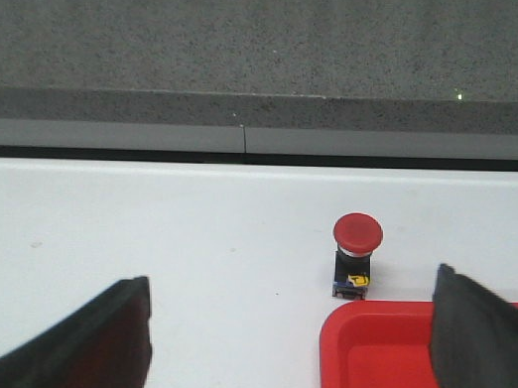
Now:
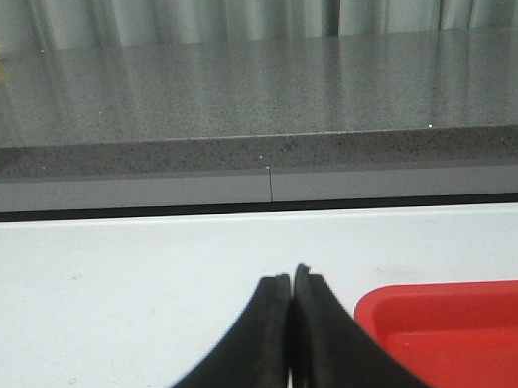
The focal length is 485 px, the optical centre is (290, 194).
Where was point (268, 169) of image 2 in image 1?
[242, 126]
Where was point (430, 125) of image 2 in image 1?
[425, 92]
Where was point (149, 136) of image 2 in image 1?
[105, 81]
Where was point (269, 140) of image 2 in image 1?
[244, 99]
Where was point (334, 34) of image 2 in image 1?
out of view
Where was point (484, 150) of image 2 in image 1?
[478, 124]
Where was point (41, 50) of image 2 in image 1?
out of view
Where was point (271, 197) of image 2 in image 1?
[245, 149]
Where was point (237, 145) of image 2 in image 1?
[208, 101]
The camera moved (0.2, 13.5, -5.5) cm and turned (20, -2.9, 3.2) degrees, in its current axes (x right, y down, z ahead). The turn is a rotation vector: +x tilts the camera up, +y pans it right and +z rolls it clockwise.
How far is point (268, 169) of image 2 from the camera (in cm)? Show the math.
In image 1: (242, 126)
Lens distortion: small
Without the rotation = (242, 126) rotated by (-20, 2.9, -3.2) degrees = (268, 299)
Disparity in y = 299 - 169 = 130 px
Pixels from centre = 299 - 194 = 105 px
Depth = (focal length × move down - pixels from centre × move ahead) / disparity = (485 × 13.5 - 105 × (-5.5)) / 130 = (6547.5 - (-577.5)) / 130 = 7125 / 130 = 54.8 cm
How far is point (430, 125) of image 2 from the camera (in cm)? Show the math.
In image 1: (425, 92)
Lens distortion: small
Without the rotation = (425, 92) rotated by (-20, 2.9, -3.2) degrees = (449, 255)
Disparity in y = 255 - 125 = 130 px
Pixels from centre = 255 - 194 = 61 px
Depth = (focal length × move down - pixels from centre × move ahead) / disparity = (485 × 13.5 - 61 × (-5.5)) / 130 = (6547.5 - (-335.5)) / 130 = 6883 / 130 = 52.9 cm
